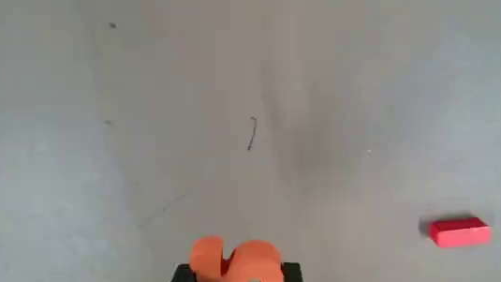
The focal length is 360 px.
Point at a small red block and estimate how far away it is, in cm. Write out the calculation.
Location: (457, 231)
Opposite edges: (459, 219), (461, 245)
Span in pixels = √((461 - 459)² + (245 - 219)²) = 26 px
Physical span ≈ 1.6 cm
Distance = focal length × physical span / span in pixels = 360 × 1.6 / 26 = 22.2 cm
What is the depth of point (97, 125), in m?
0.22
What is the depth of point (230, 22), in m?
0.20
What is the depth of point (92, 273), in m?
0.24
